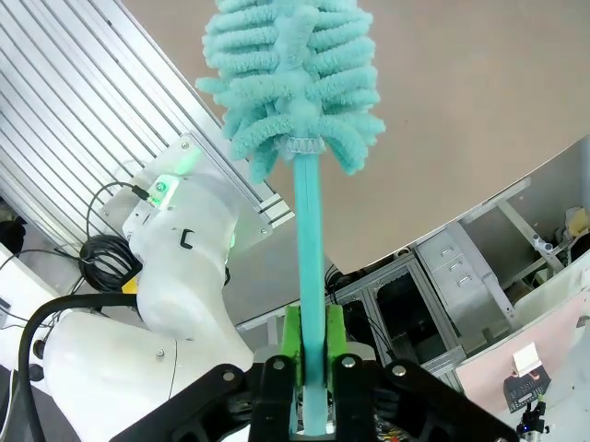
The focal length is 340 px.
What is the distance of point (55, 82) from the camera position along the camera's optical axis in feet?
1.339

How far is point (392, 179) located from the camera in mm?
413

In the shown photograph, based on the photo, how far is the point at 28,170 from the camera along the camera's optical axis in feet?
1.644

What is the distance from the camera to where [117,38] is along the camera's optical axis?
0.369 m

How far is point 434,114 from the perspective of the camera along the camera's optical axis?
0.359 m

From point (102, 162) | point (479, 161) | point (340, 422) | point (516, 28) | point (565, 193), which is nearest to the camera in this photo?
point (340, 422)

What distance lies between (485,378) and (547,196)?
1.103 m

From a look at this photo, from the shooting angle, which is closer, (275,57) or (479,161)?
(275,57)

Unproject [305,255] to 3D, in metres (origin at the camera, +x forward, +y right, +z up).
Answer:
(0.117, 0.007, -0.009)

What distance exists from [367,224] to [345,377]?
14.86 inches

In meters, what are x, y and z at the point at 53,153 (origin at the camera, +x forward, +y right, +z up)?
(0.489, -0.416, 0.138)

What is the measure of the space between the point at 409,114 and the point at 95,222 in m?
0.570

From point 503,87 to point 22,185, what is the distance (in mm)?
822

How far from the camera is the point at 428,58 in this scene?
0.319 meters

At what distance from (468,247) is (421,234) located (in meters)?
1.368

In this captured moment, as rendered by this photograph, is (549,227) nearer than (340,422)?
No

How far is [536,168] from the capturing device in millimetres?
393

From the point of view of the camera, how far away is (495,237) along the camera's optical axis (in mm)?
1640

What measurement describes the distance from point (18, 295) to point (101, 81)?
51.8 centimetres

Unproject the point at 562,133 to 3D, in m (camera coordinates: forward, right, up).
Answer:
(0.357, 0.405, 0.142)

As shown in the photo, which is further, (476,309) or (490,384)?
(476,309)

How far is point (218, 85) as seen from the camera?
11.7 centimetres

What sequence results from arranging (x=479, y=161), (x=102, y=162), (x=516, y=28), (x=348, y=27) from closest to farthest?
(x=348, y=27) < (x=516, y=28) < (x=479, y=161) < (x=102, y=162)
